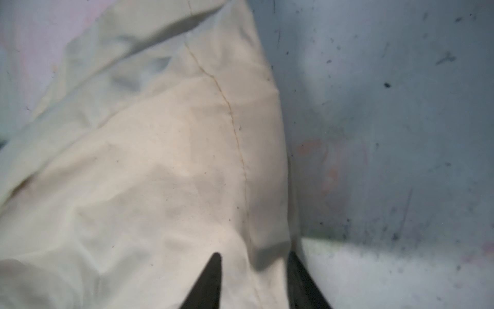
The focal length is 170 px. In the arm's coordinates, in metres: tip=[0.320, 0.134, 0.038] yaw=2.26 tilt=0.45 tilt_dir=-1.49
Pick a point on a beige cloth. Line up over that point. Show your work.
Beige cloth: at (143, 175)
Spot straight below the gripper: (256, 244)
Error right in the image ≈ -0.080 m
Error up in the image ≈ 0.033 m
Image right, in the arm's axes = (cos(yaw), sin(yaw)) = (cos(2.26), sin(2.26)) = (-0.636, 0.772)
Image up, in the arm's axes = (-sin(yaw), cos(yaw)) = (-0.772, -0.636)
Move = error right · image right + error up · image up = -0.080 · (-0.636, 0.772) + 0.033 · (-0.772, -0.636) = (0.025, -0.083) m
Target = tip + move = (0.320, 0.134) + (0.025, -0.083) = (0.345, 0.051) m
Length of the move = √(0.025² + (-0.083)²) = 0.087 m
Lined up to begin with (within 0.02 m)? 0.087 ≥ 0.02, so no
